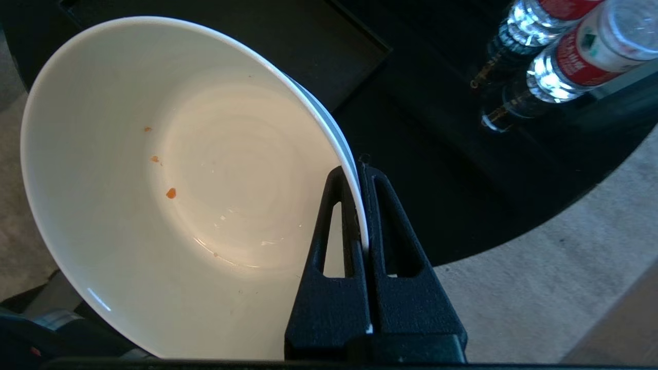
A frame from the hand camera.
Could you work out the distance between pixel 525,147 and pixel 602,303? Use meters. 0.662 m
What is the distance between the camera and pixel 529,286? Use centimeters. 79.8 cm
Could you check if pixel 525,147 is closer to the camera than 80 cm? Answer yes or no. yes
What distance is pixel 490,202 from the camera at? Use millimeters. 385 mm
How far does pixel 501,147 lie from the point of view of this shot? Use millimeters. 391 mm
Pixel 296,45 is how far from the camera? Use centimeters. 40.6 cm
